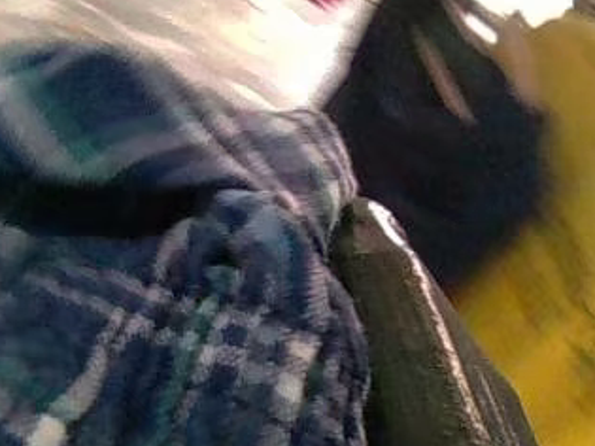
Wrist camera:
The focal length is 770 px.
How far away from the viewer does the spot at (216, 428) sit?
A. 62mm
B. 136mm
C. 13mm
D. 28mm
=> A. 62mm
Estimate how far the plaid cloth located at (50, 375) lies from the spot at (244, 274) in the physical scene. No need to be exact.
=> 20mm
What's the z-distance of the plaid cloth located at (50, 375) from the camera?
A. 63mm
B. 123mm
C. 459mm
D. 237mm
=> A. 63mm
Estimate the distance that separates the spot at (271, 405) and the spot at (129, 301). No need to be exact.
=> 16mm
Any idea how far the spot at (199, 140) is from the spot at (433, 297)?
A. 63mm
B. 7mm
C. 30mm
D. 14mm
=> C. 30mm
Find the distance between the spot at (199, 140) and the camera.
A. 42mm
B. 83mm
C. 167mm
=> B. 83mm
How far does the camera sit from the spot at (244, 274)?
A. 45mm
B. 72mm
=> B. 72mm
